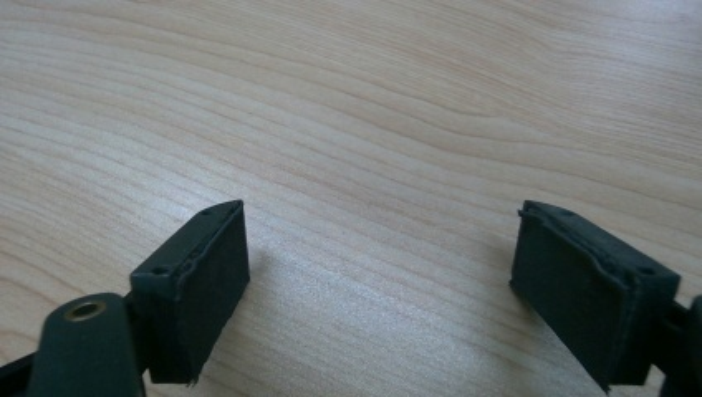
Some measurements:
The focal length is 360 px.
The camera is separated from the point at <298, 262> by 10.4 cm.
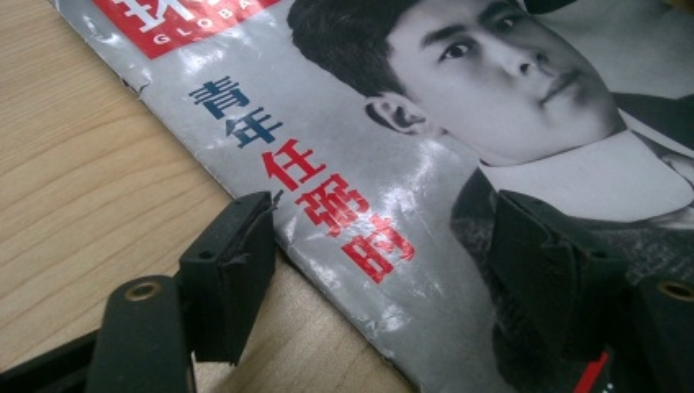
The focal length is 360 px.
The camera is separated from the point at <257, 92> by 13.3 cm.
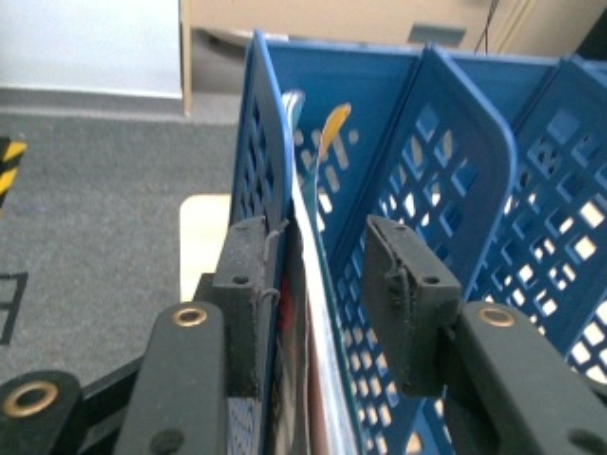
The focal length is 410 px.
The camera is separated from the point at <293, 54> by 18.3 cm.
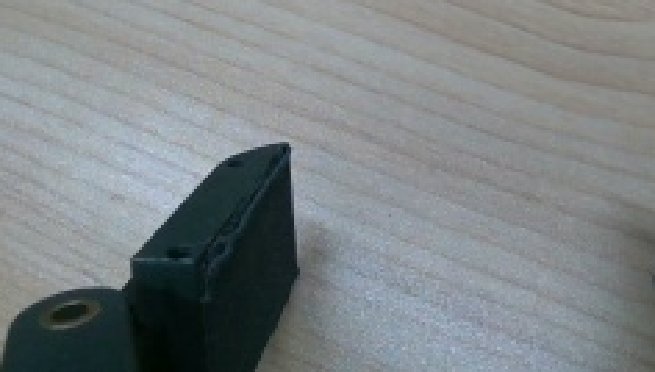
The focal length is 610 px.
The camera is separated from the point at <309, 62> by 12.8 cm.
